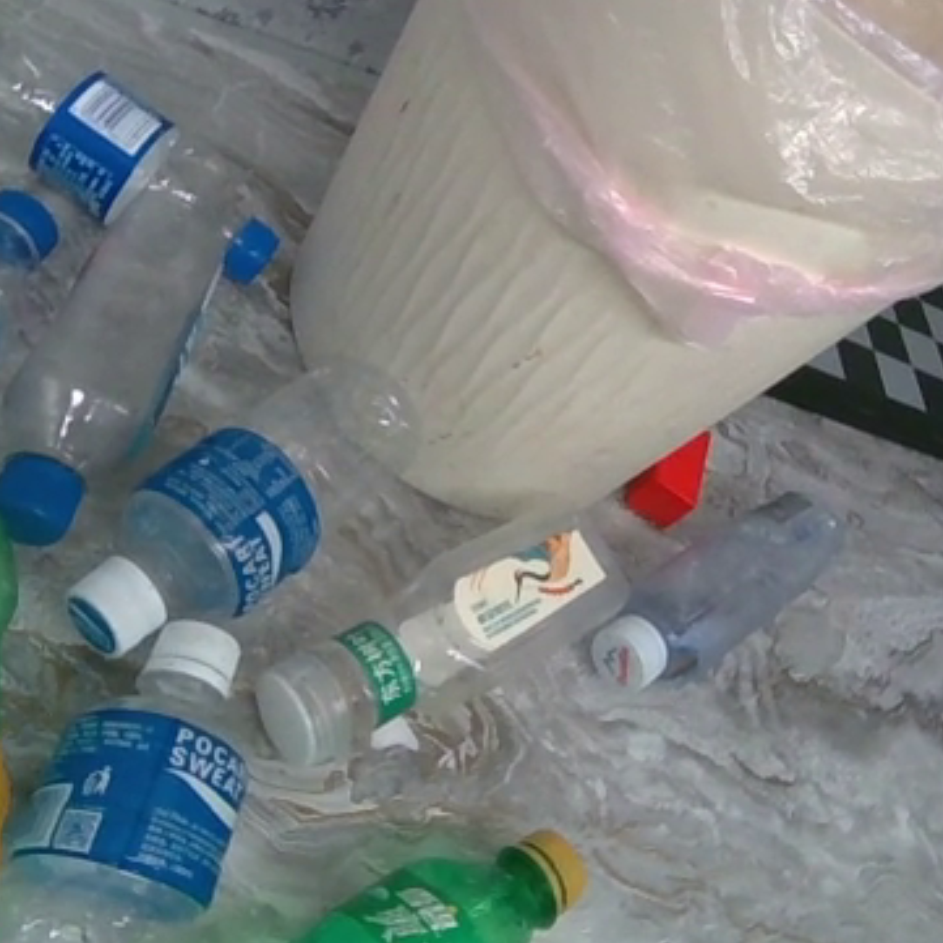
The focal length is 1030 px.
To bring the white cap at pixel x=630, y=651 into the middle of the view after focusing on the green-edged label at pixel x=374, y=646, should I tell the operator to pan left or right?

right

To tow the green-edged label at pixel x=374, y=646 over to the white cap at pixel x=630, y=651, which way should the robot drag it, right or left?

right

